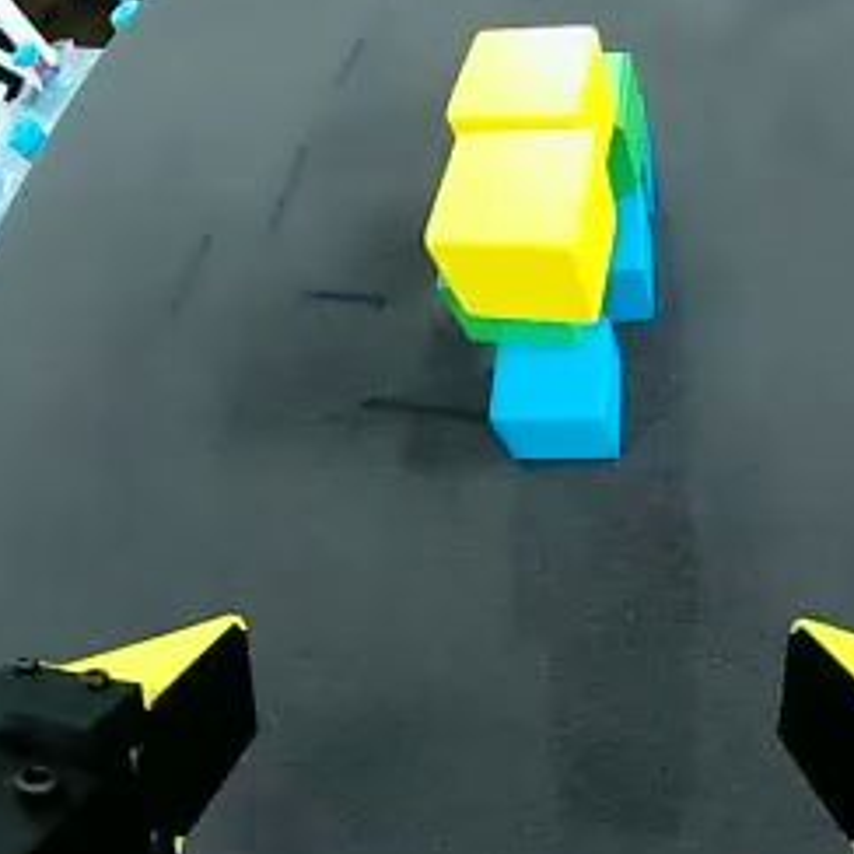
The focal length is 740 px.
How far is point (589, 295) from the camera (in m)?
0.148
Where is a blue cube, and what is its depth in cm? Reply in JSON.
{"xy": [554, 407], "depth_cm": 18.4}
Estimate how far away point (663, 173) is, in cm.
24.6
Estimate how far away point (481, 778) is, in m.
0.174
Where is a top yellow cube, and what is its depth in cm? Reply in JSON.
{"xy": [530, 75], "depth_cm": 15.6}
